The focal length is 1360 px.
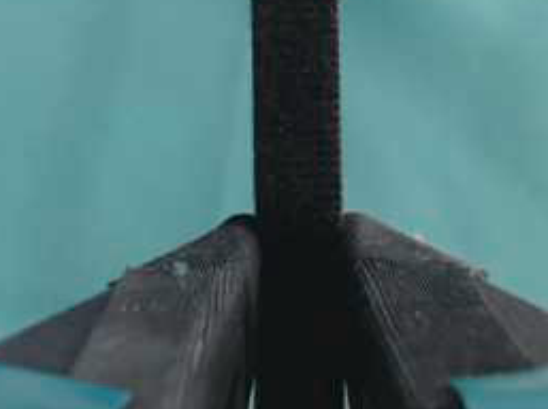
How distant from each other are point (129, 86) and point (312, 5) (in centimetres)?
29.4

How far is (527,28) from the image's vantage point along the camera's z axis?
21.78 inches

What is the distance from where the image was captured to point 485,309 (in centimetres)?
10.5

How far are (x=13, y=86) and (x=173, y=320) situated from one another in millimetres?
329

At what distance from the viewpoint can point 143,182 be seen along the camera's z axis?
1.388 ft

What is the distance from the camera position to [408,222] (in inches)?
18.23

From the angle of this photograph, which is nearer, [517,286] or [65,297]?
[65,297]

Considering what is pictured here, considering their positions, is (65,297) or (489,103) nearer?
(65,297)

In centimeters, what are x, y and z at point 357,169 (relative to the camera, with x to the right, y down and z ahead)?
(2.9, -1.2, 46.7)

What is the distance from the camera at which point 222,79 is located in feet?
1.517

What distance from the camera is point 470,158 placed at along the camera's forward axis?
1.622 ft

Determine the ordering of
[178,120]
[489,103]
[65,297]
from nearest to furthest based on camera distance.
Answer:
[65,297], [178,120], [489,103]

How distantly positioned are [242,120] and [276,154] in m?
0.303

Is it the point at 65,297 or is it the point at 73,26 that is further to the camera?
the point at 73,26

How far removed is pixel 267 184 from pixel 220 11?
0.334 metres

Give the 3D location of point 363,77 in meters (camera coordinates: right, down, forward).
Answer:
(0.033, -0.046, 0.493)

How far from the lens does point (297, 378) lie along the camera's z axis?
15.1 centimetres

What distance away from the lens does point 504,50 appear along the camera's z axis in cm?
53.9

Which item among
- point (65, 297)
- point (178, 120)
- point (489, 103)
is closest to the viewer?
point (65, 297)

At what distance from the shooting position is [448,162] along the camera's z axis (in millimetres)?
489

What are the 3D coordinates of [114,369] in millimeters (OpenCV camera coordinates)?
(-11, 11, 94)

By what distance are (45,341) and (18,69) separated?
33.7 cm

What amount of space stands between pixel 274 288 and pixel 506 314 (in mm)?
52
